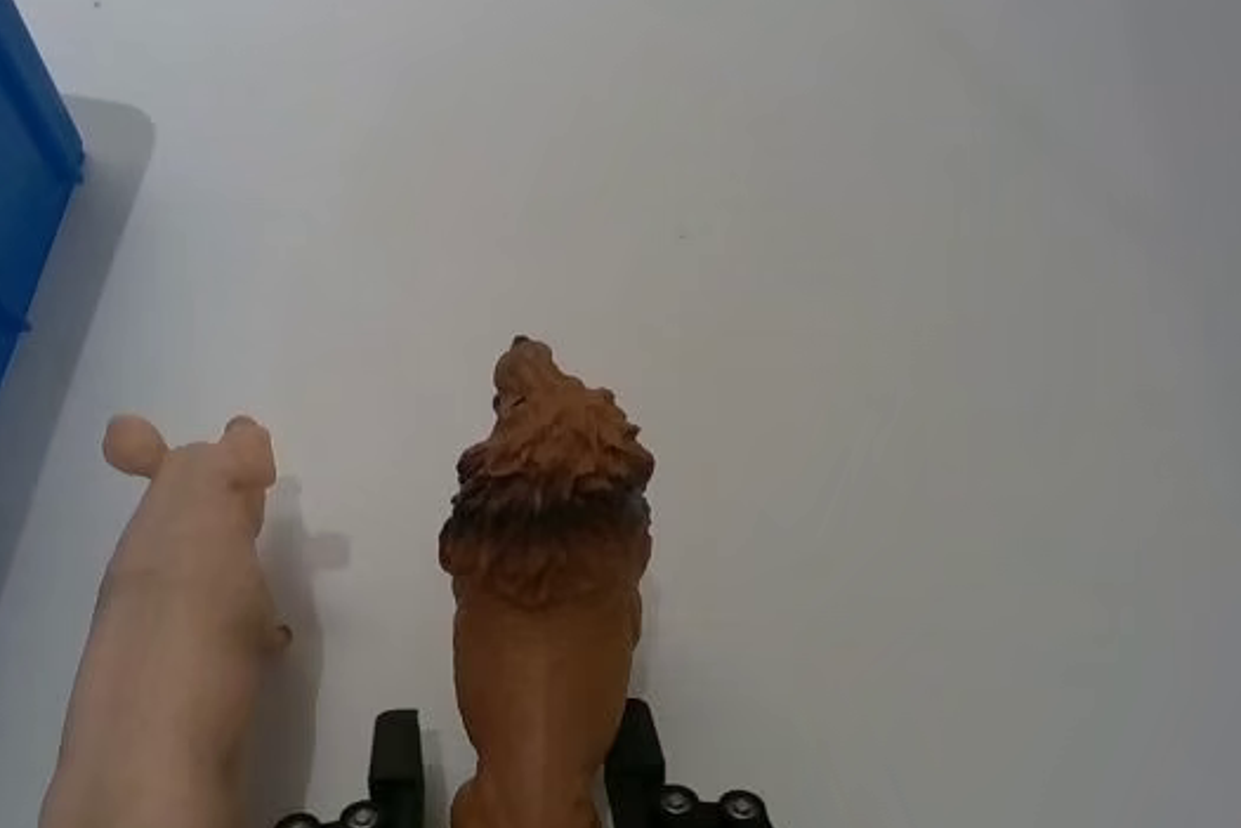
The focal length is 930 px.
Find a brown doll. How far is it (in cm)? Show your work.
Pixel: (546, 541)
Opposite edges: (455, 624), (633, 646)
Size in the image = sqrt((633 - 455)**2 + (646 - 624)**2) = 179 px
True size ~ 2.9 cm
Depth = focal length * true size / size in the image = 930 * 2.9 / 179 = 15.1 cm
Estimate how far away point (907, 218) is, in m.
0.241
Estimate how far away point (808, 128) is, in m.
0.254
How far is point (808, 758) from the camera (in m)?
0.184
